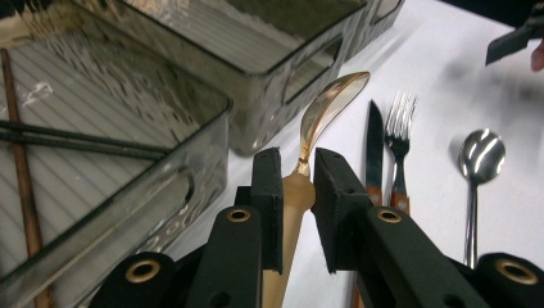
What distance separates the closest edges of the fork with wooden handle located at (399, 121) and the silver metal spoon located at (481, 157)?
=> 0.038 metres.
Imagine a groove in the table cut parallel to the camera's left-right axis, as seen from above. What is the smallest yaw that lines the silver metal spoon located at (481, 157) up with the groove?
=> 65 deg.
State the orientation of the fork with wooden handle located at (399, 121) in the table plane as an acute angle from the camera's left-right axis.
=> 68 deg.
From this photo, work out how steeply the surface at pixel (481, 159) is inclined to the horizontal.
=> 23 deg.
